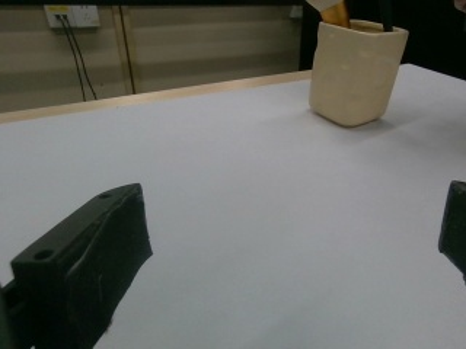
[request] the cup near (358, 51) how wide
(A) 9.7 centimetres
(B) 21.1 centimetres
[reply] (A) 9.7 centimetres
